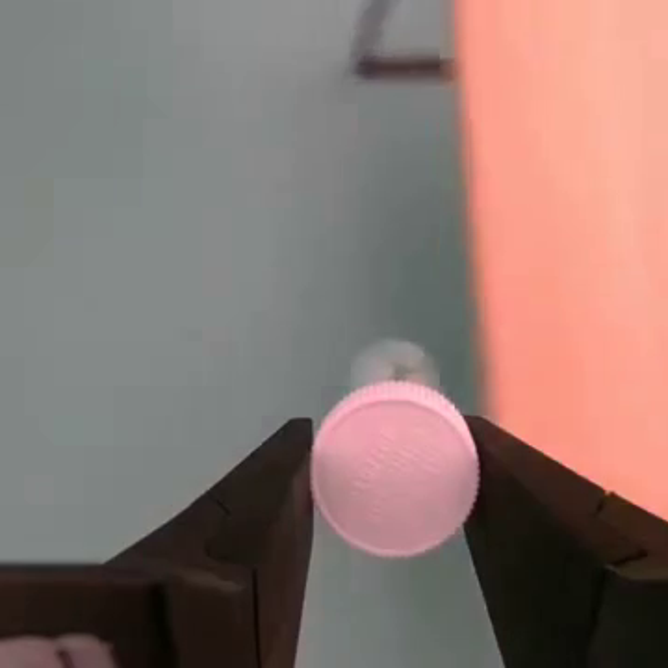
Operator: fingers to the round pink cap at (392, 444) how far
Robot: 2.4 centimeters
